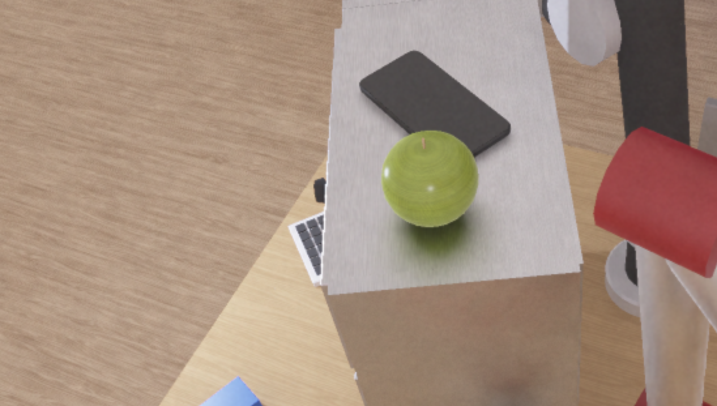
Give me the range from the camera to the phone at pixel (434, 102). approx. 856mm
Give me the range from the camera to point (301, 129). approx. 2852mm
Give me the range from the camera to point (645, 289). approx. 664mm
